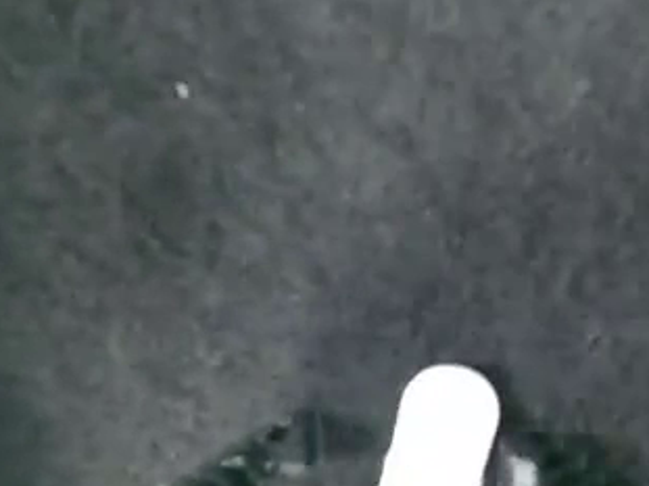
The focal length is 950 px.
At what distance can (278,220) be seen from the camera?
0.09m

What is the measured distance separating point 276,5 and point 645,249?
0.134ft

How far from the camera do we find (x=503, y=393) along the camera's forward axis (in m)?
0.10

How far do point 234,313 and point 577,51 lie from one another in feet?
0.15

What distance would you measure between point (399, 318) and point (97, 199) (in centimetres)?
3.2

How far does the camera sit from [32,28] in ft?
0.28

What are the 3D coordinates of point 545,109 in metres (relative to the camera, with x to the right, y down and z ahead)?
(0.019, -0.012, 0.082)

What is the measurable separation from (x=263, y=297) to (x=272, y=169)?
0.051 ft

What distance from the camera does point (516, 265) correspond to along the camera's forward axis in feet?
0.30

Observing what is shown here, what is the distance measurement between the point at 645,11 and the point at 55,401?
0.256ft

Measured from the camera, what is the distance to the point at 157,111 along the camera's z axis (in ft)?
0.29

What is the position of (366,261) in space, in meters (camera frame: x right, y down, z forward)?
(0.004, 0.002, 0.095)

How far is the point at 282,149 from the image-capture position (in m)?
0.09

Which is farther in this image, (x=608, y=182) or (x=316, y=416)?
(x=316, y=416)

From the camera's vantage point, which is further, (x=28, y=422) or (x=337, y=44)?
(x=28, y=422)

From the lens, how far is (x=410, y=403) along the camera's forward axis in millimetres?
105

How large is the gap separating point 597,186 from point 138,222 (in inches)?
1.76

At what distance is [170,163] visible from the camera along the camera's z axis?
0.09 m

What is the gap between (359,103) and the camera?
0.277ft

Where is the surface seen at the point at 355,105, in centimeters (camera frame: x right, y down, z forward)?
(0.3, -1.2, 8.5)

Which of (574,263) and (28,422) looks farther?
(28,422)
